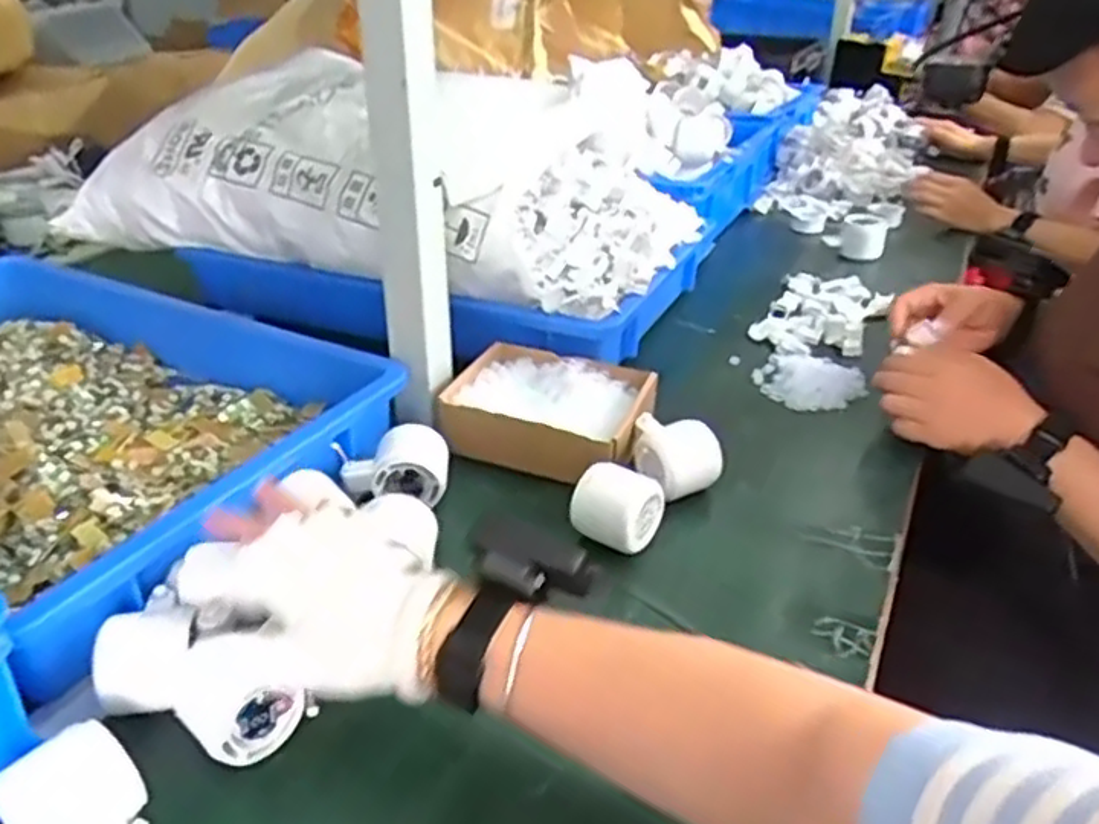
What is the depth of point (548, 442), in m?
0.74
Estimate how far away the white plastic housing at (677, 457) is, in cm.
68.7
